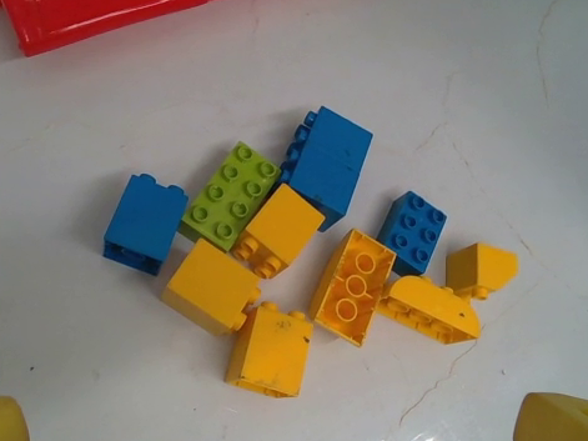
To drag the yellow brick at x=212, y=289 across to the green brick at x=226, y=206, does it go up or down in the image? up
For avoiding the yellow brick at x=212, y=289, which lateral direction is correct for the gripper? right
In the camera image, which side of the hand is the green brick at x=226, y=206 on: right or left? left
